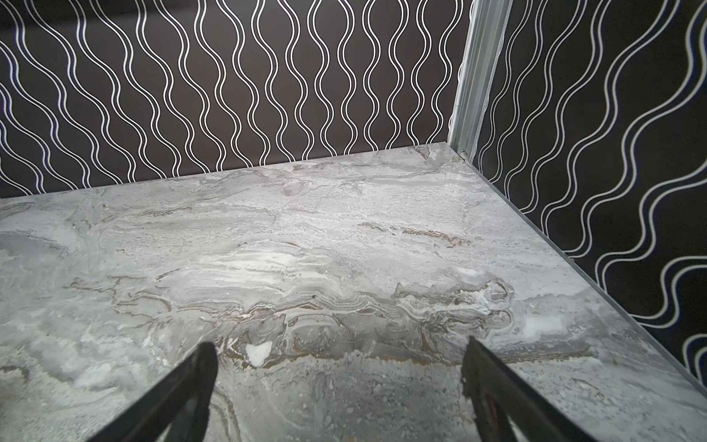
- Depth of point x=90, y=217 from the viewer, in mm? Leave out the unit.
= 363
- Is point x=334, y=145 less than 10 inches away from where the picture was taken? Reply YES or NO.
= NO
